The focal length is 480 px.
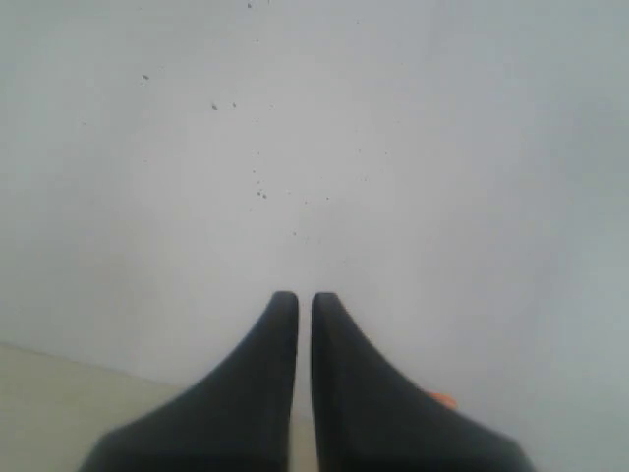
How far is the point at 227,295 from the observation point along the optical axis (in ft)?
2.356

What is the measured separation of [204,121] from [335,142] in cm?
18.3

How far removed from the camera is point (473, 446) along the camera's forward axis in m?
0.060

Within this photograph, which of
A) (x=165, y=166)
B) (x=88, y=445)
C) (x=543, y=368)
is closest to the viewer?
(x=88, y=445)

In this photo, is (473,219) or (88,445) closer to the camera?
(88,445)

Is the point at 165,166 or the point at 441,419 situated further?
the point at 165,166

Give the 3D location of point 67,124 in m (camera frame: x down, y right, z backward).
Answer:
(-0.117, -0.319, -0.635)

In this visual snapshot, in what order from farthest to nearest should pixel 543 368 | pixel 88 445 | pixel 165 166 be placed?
pixel 543 368 > pixel 165 166 > pixel 88 445

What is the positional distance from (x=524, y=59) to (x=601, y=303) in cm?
40.7

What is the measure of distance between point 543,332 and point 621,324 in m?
0.133

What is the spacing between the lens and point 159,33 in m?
0.630

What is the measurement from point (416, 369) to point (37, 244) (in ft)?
1.935

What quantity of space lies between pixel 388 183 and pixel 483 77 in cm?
19.9

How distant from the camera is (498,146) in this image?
71.9 cm

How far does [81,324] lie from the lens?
69.7cm

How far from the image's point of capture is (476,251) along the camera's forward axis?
2.443 feet

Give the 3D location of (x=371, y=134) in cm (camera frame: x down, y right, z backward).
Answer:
(-11.5, 8.5, -69.2)

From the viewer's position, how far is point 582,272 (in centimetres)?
77.0

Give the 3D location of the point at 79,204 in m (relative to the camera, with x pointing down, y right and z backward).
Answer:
(-0.014, -0.315, -0.658)

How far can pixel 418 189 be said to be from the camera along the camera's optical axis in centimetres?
71.7

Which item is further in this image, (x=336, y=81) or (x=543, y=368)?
(x=543, y=368)

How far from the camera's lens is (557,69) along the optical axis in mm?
699

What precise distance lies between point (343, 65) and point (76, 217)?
1.376 ft
